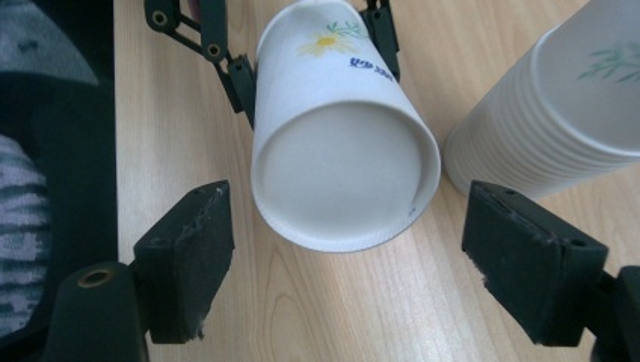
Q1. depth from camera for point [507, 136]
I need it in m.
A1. 0.168 meters.

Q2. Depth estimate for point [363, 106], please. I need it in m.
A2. 0.085 meters.

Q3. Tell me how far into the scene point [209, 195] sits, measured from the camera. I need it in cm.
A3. 8.5 centimeters.

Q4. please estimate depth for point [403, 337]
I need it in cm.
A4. 20.1 centimeters.

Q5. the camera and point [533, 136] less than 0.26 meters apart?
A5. Yes.

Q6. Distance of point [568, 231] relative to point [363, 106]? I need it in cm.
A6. 5.3 centimeters.

